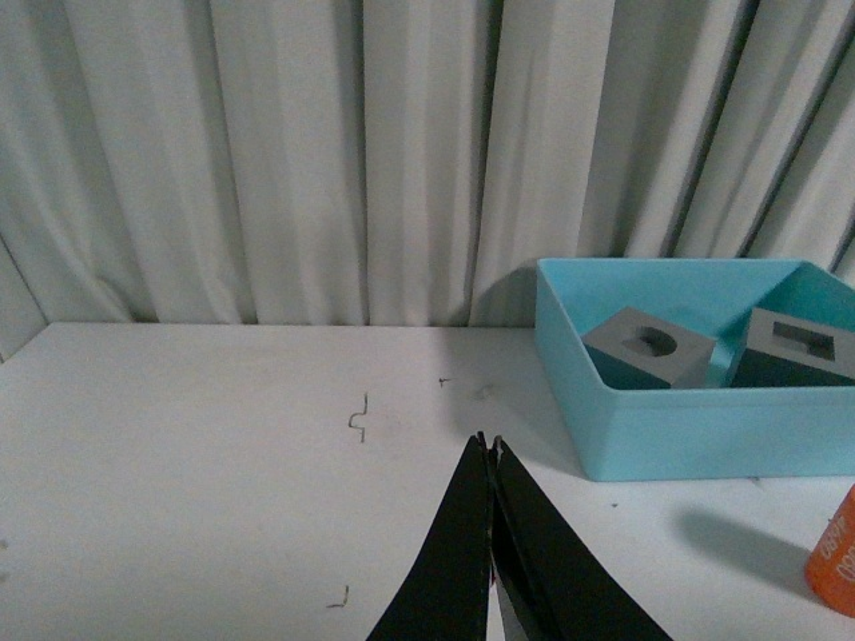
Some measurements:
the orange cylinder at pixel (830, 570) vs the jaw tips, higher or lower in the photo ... lower
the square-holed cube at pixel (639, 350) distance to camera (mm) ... 475
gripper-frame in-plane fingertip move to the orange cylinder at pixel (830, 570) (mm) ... right 258 and down 244
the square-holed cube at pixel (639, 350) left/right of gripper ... right
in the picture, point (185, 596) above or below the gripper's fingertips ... below
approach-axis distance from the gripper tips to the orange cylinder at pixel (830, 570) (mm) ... 145
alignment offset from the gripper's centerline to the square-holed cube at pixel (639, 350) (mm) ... right 181 and down 185
